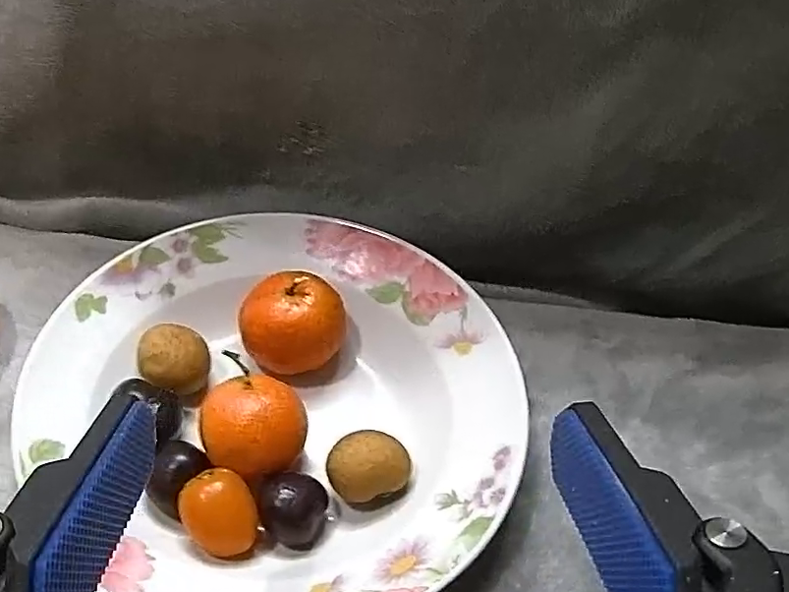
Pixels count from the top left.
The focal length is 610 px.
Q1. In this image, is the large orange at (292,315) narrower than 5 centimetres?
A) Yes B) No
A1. A

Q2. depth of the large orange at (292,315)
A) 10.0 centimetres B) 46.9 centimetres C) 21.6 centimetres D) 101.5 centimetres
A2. C

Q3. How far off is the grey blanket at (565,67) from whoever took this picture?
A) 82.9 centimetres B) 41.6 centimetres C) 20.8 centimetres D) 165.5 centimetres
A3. C

